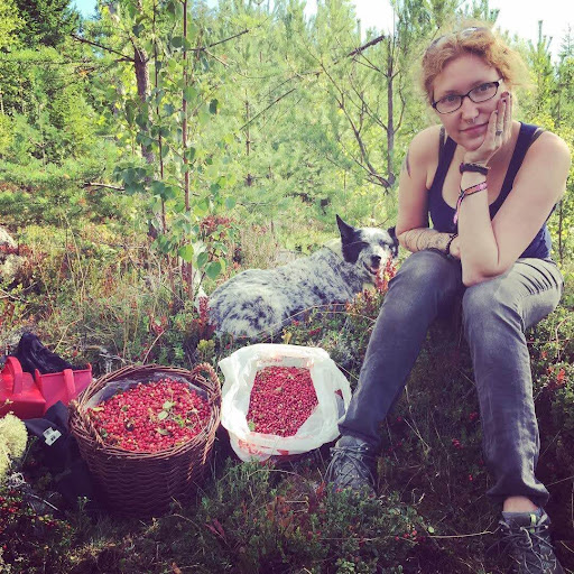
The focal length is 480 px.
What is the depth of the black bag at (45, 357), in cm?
276.6
